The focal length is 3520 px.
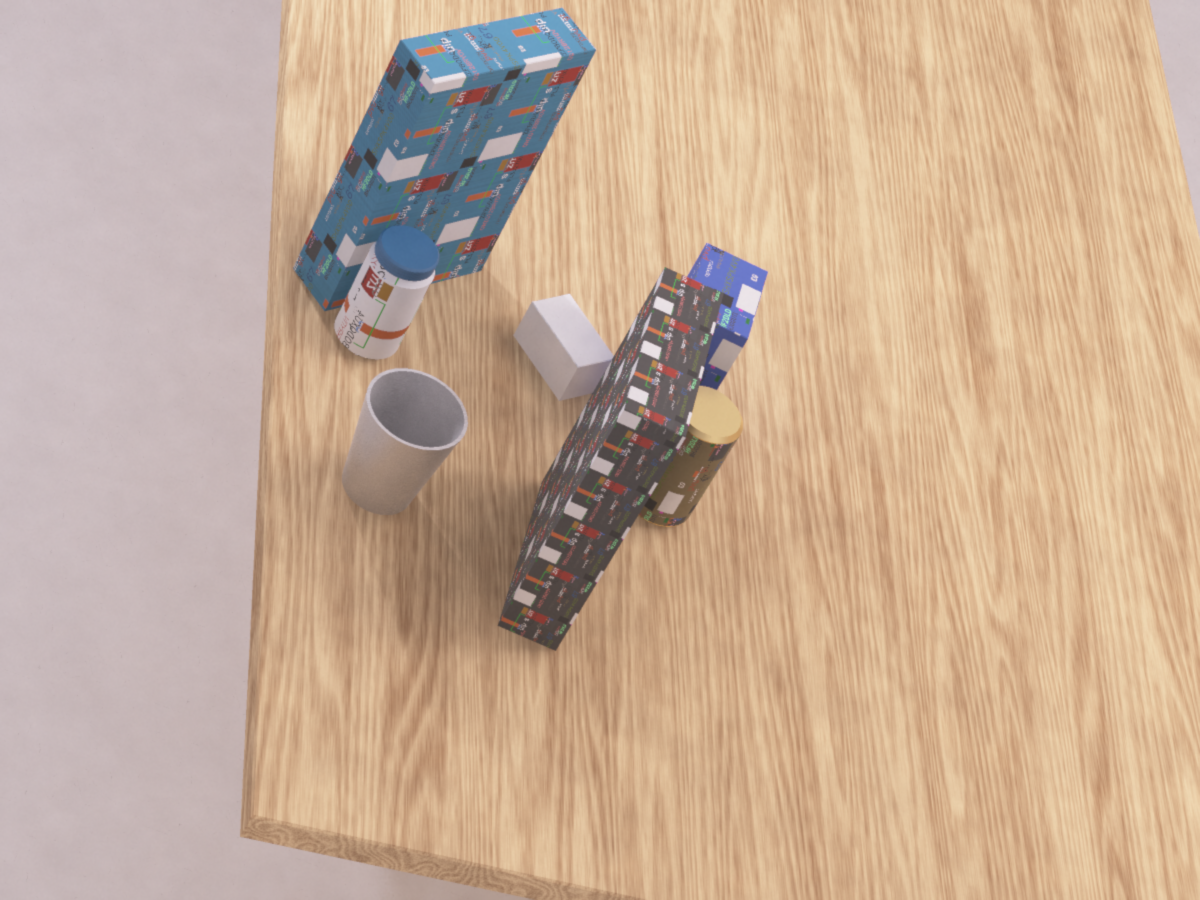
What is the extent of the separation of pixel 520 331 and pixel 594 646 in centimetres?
34.9

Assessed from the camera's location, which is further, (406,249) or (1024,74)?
(1024,74)

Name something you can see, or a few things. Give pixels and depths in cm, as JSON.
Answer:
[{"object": "cup", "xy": [401, 439], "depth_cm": 289.5}]

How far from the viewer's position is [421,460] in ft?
9.552

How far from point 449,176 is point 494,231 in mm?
137

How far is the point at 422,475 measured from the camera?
2935 mm

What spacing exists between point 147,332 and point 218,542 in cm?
30.6

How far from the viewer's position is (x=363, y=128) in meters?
3.007

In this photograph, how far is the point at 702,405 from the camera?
303.5 cm

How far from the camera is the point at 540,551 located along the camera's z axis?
9.439 feet

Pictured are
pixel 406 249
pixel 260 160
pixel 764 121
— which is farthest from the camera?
pixel 260 160

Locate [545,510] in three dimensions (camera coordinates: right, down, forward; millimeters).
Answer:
(-46, 51, 2961)

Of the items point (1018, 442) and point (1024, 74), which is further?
point (1024, 74)

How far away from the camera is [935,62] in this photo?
3724 millimetres

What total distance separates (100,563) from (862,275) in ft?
2.948

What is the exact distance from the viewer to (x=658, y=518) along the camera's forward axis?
10.117 feet

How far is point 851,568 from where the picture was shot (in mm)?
3155

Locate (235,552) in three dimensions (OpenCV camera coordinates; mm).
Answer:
(-398, 112, 3837)
